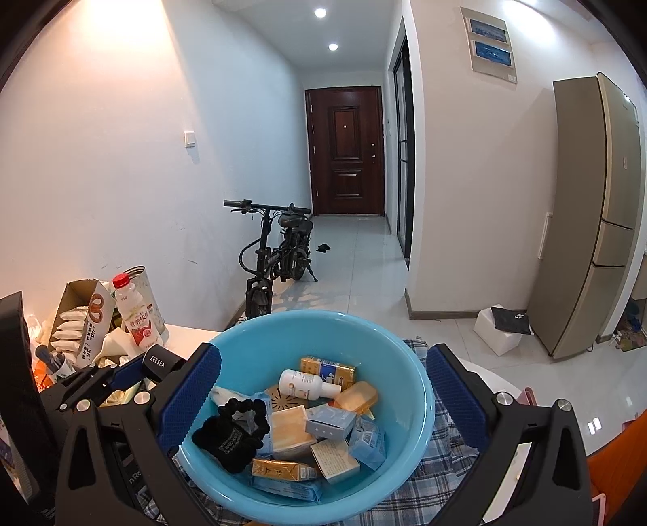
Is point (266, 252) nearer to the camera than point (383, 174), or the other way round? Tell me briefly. Should be point (266, 252).
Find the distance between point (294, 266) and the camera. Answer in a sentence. It's 1.92 m away.
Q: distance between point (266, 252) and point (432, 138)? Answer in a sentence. The distance is about 1.12 m.
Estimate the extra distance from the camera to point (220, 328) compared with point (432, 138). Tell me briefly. Just about 0.41 m.
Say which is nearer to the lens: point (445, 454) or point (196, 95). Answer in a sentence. Point (445, 454) is the nearer one.
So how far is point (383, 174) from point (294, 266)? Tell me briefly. Estimated: 2.52 m.
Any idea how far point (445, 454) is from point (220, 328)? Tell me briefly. About 1.53 m.
